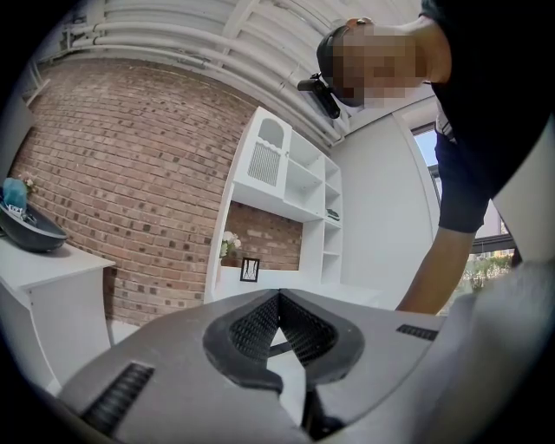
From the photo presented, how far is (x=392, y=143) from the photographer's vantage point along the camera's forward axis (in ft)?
3.784

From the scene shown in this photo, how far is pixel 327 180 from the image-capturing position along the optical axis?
1447mm

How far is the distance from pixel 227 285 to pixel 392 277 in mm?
1391

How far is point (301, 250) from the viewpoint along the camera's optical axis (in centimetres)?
115.4

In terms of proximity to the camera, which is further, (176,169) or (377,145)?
(377,145)

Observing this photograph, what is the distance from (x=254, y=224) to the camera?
39.93 inches

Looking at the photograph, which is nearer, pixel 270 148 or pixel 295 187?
pixel 270 148

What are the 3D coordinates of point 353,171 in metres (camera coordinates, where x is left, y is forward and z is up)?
(-0.974, 1.542, 0.667)

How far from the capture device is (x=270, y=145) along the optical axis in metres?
0.782

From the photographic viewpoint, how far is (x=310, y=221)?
113.8cm

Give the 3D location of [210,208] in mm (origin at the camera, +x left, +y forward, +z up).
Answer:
(479, 837, 89)

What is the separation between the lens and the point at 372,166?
4.396 feet

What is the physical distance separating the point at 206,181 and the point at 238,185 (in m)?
0.373

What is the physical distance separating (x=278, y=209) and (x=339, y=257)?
718mm

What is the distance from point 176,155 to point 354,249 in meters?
1.827

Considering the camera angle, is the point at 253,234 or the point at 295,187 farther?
the point at 295,187

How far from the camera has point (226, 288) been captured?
0.728m

